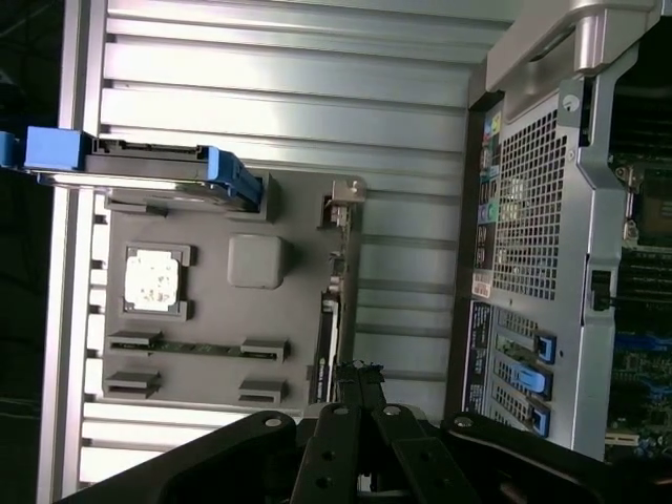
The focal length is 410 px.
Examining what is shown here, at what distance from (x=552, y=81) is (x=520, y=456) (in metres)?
0.254

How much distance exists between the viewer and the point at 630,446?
1.146 ft

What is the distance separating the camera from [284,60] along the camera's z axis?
36.2 centimetres

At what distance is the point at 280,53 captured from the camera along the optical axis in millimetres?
361

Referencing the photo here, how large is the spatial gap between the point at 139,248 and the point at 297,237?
5.26 inches

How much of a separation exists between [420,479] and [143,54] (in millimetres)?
406

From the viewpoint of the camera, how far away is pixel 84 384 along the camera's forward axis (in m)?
0.369

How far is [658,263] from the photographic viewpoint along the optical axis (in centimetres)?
35.1

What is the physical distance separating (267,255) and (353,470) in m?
0.153

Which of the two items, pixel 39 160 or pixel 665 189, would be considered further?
pixel 665 189

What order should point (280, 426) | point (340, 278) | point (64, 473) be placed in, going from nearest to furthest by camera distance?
point (280, 426)
point (340, 278)
point (64, 473)

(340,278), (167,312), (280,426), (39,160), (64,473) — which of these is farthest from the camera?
(64,473)

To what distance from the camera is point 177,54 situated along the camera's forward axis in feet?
1.186

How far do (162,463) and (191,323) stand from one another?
0.957 feet

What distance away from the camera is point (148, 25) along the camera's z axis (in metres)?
0.362

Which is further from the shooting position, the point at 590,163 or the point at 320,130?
the point at 320,130

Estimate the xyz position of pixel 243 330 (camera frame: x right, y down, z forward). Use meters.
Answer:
(-0.080, 0.064, 0.360)

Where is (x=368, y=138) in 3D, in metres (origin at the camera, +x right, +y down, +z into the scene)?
(0.029, -0.105, 0.363)

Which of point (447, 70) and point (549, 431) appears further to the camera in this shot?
point (447, 70)

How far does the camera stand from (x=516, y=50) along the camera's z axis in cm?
26.4

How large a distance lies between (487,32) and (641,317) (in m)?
0.282

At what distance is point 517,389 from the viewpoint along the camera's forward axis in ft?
0.985

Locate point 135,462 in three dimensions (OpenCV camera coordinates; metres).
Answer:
(-0.180, 0.186, 0.369)
